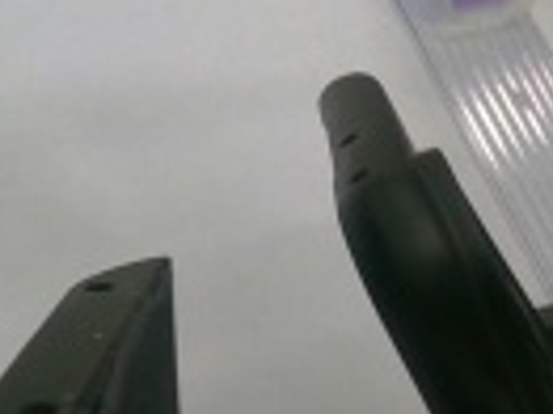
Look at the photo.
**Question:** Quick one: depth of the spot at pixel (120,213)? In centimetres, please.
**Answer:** 25.9 centimetres

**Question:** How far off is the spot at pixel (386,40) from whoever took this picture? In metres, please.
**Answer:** 0.364 metres

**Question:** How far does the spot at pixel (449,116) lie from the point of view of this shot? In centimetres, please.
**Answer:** 36.4 centimetres

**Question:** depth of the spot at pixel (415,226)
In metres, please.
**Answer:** 0.104 metres

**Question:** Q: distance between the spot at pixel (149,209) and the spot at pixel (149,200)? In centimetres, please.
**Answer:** 0.3 centimetres

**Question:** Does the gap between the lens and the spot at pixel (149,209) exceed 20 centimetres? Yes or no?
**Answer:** Yes

